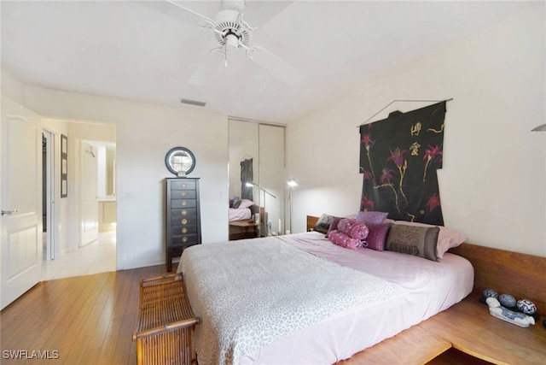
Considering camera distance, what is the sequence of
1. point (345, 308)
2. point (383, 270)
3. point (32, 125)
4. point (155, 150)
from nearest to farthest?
point (345, 308), point (383, 270), point (32, 125), point (155, 150)

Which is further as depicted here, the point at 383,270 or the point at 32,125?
the point at 32,125

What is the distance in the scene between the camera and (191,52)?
2.21 metres

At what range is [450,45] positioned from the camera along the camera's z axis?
2.14 m

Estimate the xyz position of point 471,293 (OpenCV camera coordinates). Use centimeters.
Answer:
(175, 98, 198)

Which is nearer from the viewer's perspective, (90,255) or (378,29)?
(378,29)

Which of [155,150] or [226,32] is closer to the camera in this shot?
[226,32]

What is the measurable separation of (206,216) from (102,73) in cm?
245

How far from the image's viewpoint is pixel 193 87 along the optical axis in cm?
299

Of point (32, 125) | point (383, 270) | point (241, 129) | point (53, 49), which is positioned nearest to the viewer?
point (383, 270)

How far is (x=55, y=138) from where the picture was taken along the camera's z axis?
147 inches

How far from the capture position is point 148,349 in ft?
4.13

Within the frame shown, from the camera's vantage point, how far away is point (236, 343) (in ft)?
3.27

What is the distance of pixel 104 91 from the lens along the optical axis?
122 inches

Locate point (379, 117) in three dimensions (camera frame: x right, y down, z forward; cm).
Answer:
(135, -82, 286)

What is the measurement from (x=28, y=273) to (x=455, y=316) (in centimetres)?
435

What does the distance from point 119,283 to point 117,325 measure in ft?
3.49

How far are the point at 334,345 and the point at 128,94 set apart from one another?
3796 millimetres

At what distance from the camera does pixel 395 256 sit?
2049 mm

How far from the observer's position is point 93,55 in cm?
224

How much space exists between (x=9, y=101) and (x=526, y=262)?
497 cm

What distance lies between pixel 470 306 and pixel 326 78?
263 centimetres

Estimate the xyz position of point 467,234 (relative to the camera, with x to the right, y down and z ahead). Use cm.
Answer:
(178, 48, 206)
